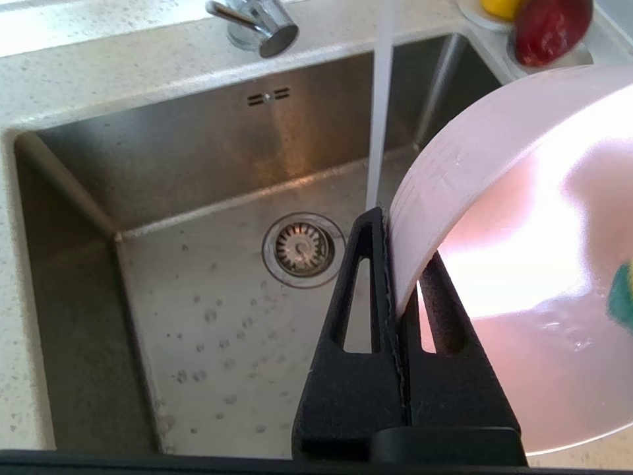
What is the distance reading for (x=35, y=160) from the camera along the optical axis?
0.42 m

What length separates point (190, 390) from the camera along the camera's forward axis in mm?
508

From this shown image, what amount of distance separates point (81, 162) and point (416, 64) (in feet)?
1.28

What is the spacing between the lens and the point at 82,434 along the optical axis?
0.34 metres

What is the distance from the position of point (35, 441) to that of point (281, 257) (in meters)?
0.34

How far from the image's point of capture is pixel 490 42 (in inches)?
18.43

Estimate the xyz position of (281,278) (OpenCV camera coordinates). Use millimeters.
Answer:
(-44, 55, 572)

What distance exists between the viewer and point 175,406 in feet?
1.63

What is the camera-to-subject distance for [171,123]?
459 mm

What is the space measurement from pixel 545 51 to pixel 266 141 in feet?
1.06

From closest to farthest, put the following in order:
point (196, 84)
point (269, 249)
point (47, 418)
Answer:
point (47, 418) → point (196, 84) → point (269, 249)

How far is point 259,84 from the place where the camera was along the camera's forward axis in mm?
458

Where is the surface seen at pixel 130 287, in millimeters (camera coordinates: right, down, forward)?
(-234, 64, 555)

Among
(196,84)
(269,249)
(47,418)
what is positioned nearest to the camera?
(47,418)

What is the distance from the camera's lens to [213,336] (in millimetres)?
542

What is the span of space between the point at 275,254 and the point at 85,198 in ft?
0.76

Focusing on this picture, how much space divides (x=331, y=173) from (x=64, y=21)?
0.35 metres

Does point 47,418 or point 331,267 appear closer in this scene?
point 47,418

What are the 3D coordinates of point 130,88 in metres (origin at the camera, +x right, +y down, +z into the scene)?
(-0.184, -0.148, 0.438)

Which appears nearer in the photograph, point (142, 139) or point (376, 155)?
point (142, 139)

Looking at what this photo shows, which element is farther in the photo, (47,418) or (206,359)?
(206,359)

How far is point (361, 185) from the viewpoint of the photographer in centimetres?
62.0

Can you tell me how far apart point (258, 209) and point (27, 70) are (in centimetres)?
29.4
